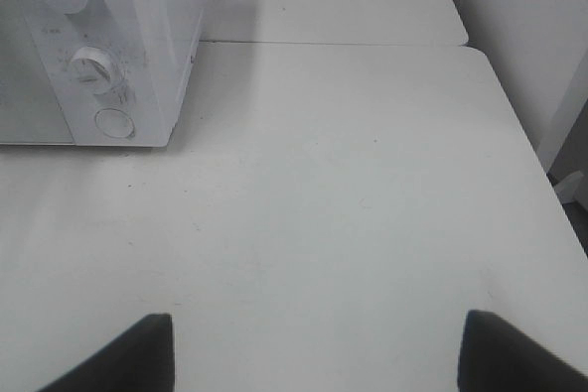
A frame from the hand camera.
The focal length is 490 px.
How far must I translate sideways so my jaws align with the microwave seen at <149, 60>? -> 14.2 cm left, more or less.
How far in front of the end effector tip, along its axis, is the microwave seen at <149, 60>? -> Roughly 36.7 cm ahead of the tips.
